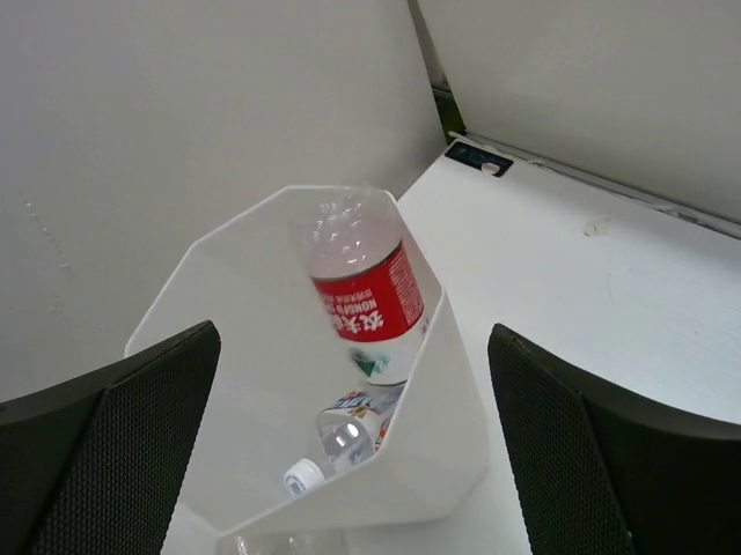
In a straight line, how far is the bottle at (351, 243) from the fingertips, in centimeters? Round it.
Estimated at 18 centimeters.

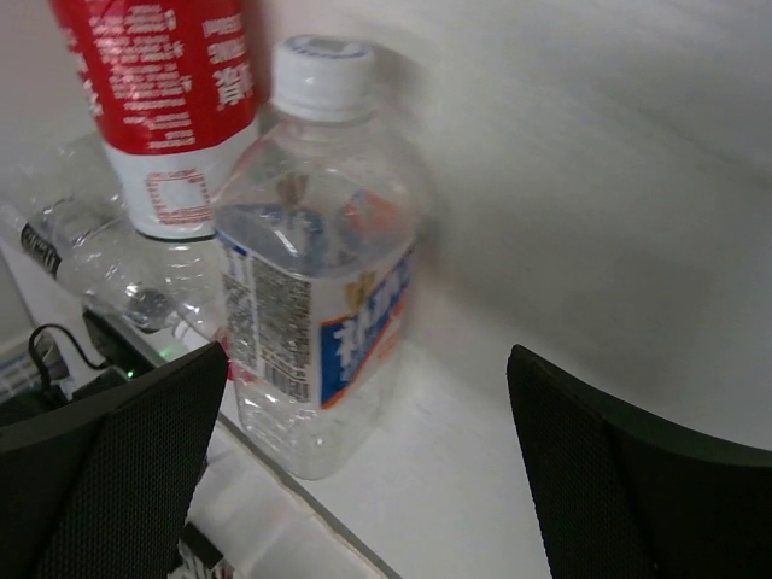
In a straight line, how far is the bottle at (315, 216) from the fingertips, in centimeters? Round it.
Estimated at 5 centimeters.

